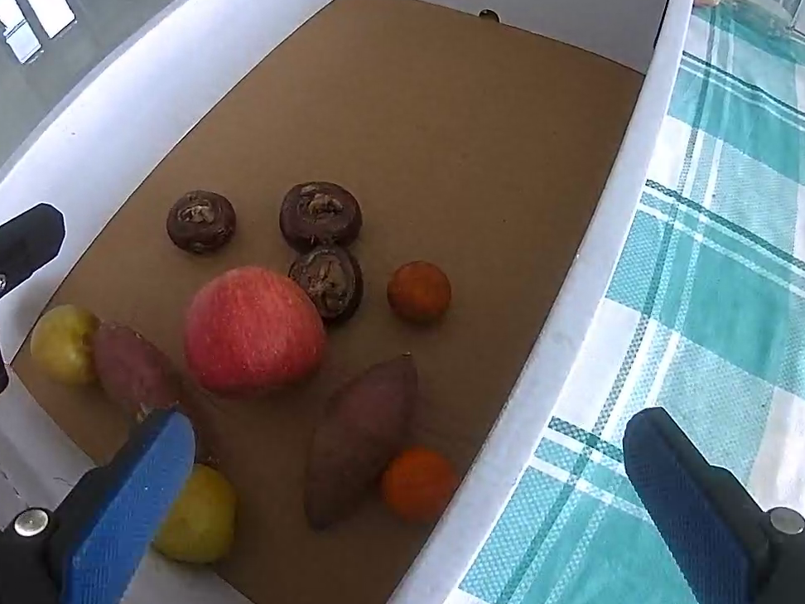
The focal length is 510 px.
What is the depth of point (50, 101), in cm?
135.8
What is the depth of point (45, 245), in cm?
12.7
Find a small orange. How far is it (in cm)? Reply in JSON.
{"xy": [419, 481], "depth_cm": 20.7}
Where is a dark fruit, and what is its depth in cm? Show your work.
Pixel: (326, 272)
Edges: (309, 251), (355, 311)
Size in pixels = √((355 - 309)² + (311 - 251)²) = 76 px
Real size ≈ 3.9 cm
Depth = focal length · real size / size in pixels = 510 · 3.9 / 76 = 26.2 cm
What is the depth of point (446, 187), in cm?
30.8
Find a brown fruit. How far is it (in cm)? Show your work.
Pixel: (419, 290)
Edges: (387, 292), (450, 292)
Size in pixels = 450 - 387 = 63 px
Real size ≈ 3.2 cm
Depth = focal length · real size / size in pixels = 510 · 3.2 / 63 = 25.9 cm
